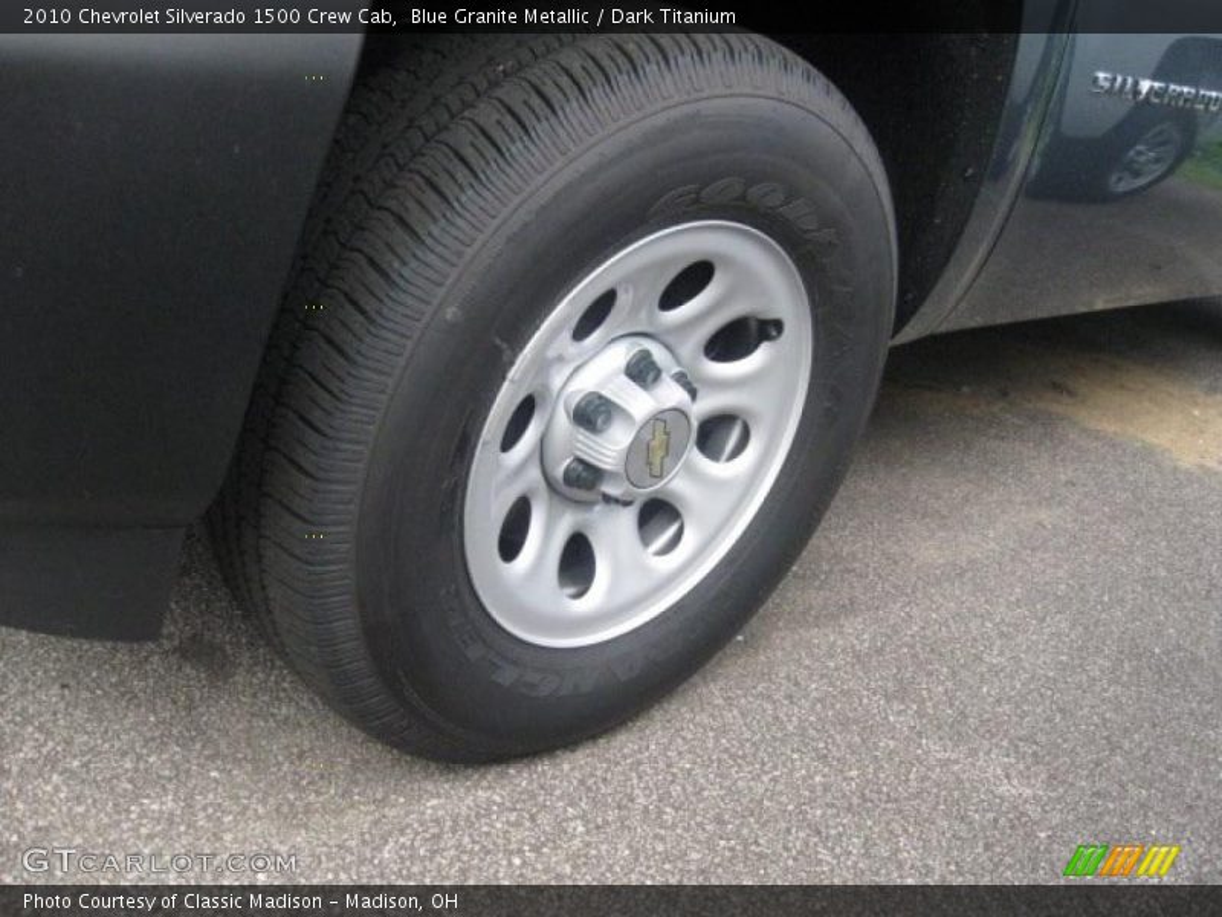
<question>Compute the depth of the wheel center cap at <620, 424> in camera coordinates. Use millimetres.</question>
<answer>1916</answer>
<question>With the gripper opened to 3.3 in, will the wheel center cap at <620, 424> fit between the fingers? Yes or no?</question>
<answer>no</answer>
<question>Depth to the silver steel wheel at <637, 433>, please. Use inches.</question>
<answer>75.8</answer>
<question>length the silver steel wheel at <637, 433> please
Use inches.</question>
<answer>18.7</answer>
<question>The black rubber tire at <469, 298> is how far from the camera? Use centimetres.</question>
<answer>169.7</answer>
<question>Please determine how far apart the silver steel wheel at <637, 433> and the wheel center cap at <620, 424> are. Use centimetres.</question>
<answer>2.1</answer>
